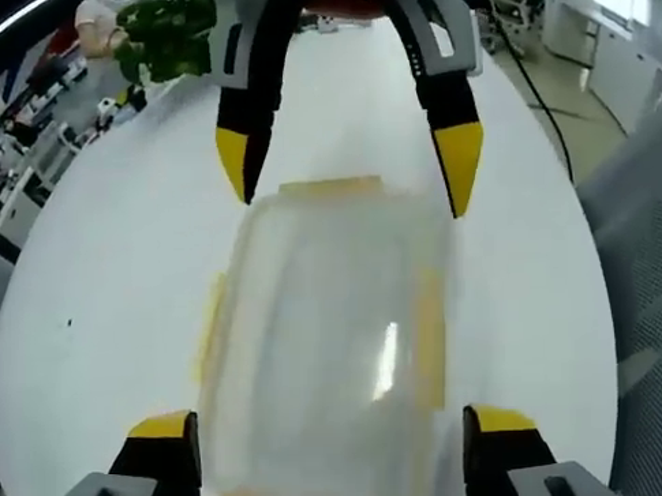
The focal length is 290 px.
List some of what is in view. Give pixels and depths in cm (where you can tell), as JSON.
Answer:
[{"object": "white table", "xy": [90, 305], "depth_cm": 26.6}, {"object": "clear plastic food container", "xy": [325, 360]}]

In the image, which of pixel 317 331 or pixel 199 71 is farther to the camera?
pixel 199 71

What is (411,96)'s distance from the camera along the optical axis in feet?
1.087

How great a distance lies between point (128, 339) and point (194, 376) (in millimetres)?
100

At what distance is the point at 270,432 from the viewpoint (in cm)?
16.2

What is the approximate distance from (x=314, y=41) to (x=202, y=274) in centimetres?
58.6

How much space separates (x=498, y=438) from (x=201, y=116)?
550 mm

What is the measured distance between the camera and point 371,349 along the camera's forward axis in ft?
0.593

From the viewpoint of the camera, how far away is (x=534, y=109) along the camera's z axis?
1449 millimetres

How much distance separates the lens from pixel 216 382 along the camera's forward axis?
189 mm

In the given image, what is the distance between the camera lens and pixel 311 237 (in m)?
0.237

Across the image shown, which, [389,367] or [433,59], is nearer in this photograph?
[433,59]

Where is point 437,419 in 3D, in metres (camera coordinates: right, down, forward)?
(0.067, 0.105, 0.148)

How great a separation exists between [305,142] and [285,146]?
0.023 metres

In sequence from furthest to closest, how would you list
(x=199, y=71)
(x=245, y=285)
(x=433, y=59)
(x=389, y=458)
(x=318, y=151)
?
(x=199, y=71) → (x=318, y=151) → (x=245, y=285) → (x=389, y=458) → (x=433, y=59)

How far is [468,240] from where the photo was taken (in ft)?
0.687

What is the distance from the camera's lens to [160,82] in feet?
1.665

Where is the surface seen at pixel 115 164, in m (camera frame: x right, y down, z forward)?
(-0.442, -0.188, 0.460)
